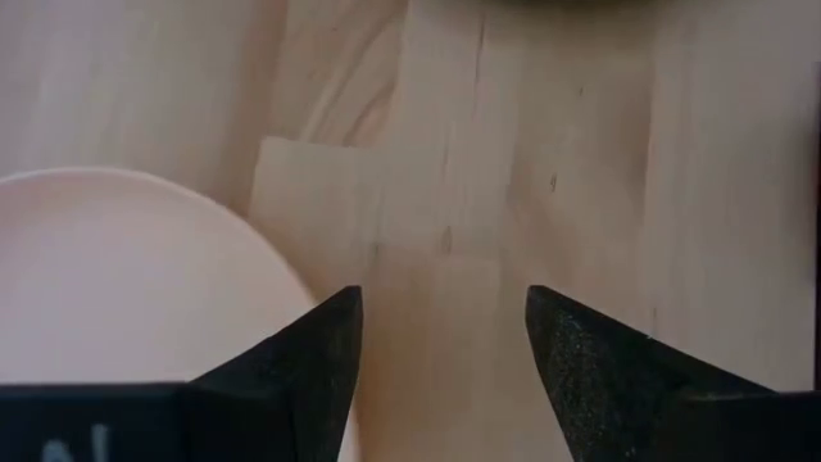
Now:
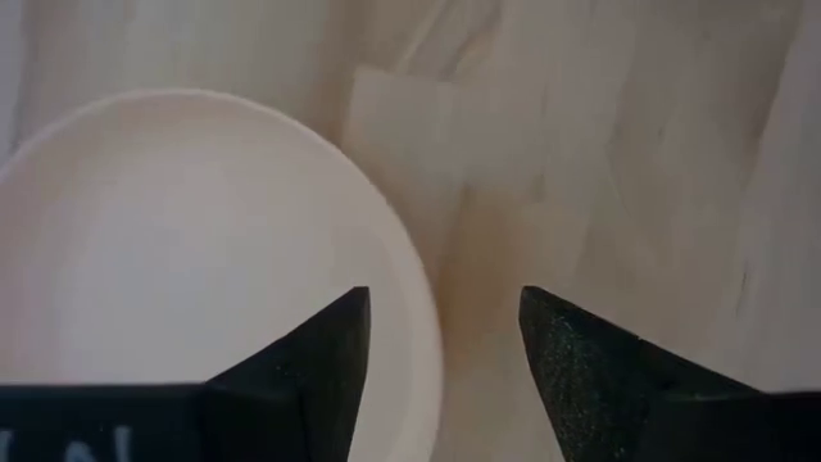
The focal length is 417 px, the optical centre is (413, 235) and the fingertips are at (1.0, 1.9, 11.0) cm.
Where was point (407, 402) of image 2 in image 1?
out of view
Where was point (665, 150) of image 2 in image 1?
[560, 198]
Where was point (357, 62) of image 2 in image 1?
[262, 133]
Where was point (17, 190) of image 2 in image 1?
out of view
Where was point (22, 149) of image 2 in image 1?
out of view
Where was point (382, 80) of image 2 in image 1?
[287, 148]
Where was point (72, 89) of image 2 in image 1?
out of view
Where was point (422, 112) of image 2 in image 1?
[328, 177]
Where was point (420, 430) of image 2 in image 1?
out of view
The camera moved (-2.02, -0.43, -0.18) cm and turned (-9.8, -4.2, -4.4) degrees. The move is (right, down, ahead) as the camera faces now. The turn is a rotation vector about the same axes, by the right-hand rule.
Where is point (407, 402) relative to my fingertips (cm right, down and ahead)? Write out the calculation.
Same point in image 1: out of view, so can't triangulate
Depth by eye ≈ 14.9 cm
Right of the camera = (x − centre x) × depth ÷ focal length = (407 − 413) × 14.9 ÷ 417 = -0.2 cm
Down from the camera = (y − centre y) × depth ÷ focal length = (402 − 235) × 14.9 ÷ 417 = 6.0 cm
Offset = (right, down, depth) − fingertips = (-0.2, 6.0, 14.9) − (1.0, 1.9, 11.0) = (-1.2, 4.1, 3.9) cm
Between the fingers? no
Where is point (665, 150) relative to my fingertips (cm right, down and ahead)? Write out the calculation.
Same point in image 1: (560, 198)
Lens distortion: small
Corrected for the turn = (560, 198) rotated by (9.8, 4.2, 4.4) degrees = (606, 136)
Shift in x = 606 − 665 = -59 px
Pixels from centre = 606 − 413 = 193 px
Depth = (focal length × move right − pixels from centre × move ahead) ÷ shift = (417 × (-2.02) − 193 × (-0.18)) ÷ (-59) = (-842.34 − (-34.74)) ÷ (-59) = -807.6 ÷ (-59) = 13.7 cm
Right of the camera = (x − centre x) × depth ÷ focal length = (665 − 413) × 13.7 ÷ 417 = 8.3 cm
Down from the camera = (y − centre y) × depth ÷ focal length = (150 − 235) × 13.7 ÷ 417 = -2.8 cm
Offset = (right, down, depth) − fingertips = (8.3, -2.8, 13.7) − (1.0, 1.9, 11.0) = (7.3, -4.7, 2.7) cm
Between the fingers? no
